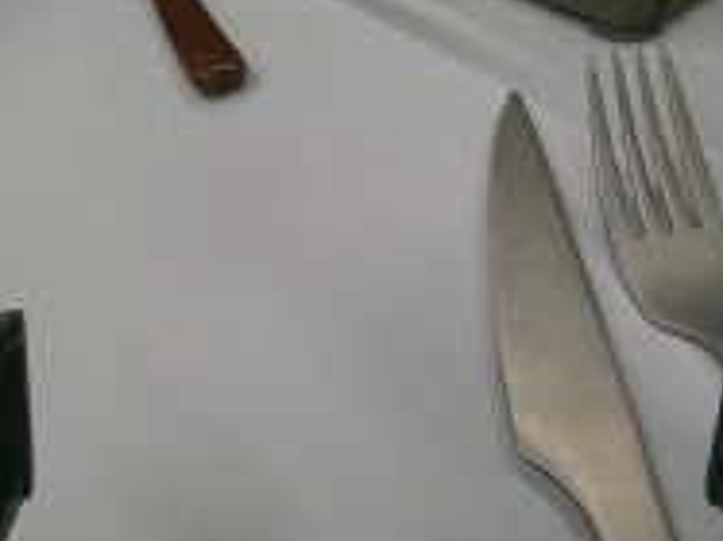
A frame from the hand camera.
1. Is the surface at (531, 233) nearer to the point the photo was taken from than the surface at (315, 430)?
nope
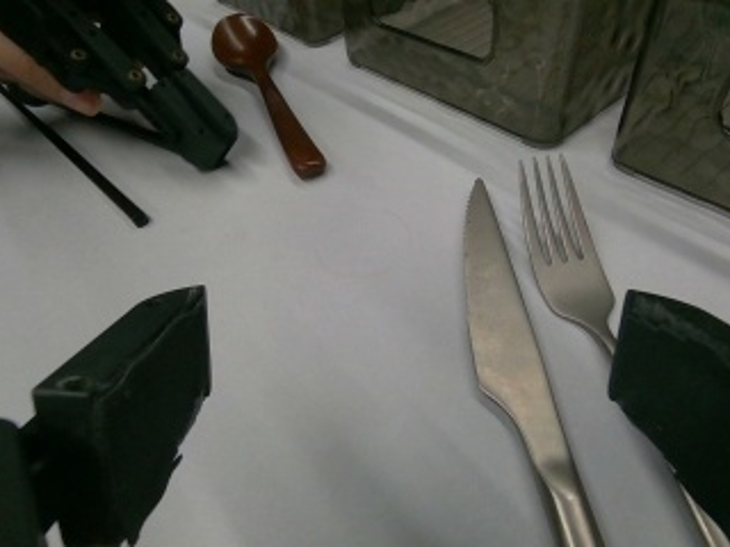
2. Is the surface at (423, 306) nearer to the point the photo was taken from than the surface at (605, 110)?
yep
